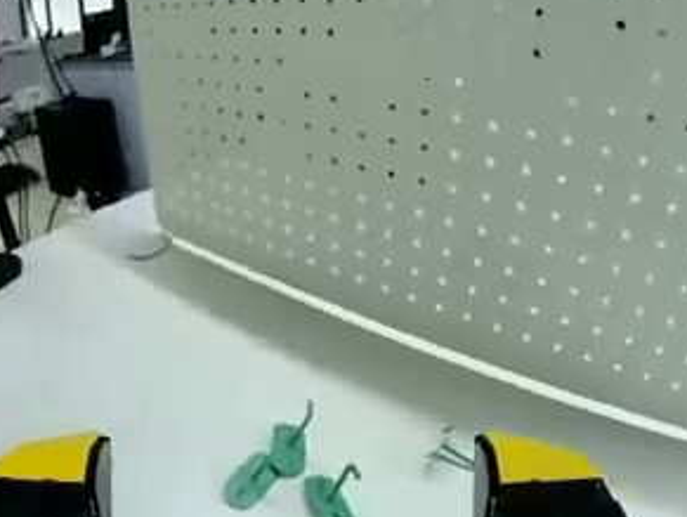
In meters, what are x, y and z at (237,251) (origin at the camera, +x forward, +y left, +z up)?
(0.521, 0.112, 0.007)

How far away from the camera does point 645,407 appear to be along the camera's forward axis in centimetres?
32.8

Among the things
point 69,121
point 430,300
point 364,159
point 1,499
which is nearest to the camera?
point 1,499

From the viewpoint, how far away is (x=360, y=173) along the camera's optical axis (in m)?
0.388

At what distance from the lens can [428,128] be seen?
33.8 cm

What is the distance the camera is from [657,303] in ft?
0.963

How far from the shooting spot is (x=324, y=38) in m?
0.348

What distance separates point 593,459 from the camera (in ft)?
1.034

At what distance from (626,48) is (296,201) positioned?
299mm

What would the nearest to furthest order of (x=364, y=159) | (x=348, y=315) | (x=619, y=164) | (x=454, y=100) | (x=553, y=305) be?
(x=619, y=164), (x=454, y=100), (x=553, y=305), (x=364, y=159), (x=348, y=315)

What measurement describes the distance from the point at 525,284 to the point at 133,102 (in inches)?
93.17

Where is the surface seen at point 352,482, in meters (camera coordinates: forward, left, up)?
(0.314, -0.009, -0.152)

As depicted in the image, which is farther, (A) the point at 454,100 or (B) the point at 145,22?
(B) the point at 145,22

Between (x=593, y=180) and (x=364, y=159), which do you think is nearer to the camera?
(x=593, y=180)

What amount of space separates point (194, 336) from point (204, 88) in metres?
0.235

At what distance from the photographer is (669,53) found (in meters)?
0.224

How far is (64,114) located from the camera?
2.210 meters

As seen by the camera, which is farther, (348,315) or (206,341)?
(348,315)

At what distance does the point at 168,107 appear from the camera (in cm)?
48.4

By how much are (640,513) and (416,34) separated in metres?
0.367

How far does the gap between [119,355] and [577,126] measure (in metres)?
0.407

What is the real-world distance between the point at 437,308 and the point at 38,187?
3.115 m

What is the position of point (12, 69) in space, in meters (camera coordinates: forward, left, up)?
(3.855, 3.229, 1.807)
